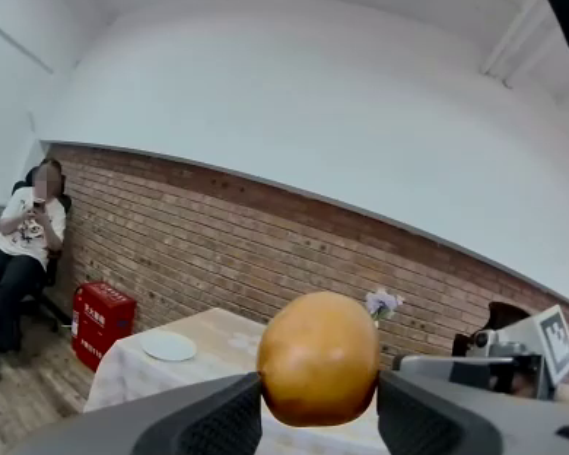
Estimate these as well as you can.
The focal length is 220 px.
viewer distance to the food - 9.5 cm
dist point 222,430 to point 397,143 - 129.8 cm
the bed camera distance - not in this picture
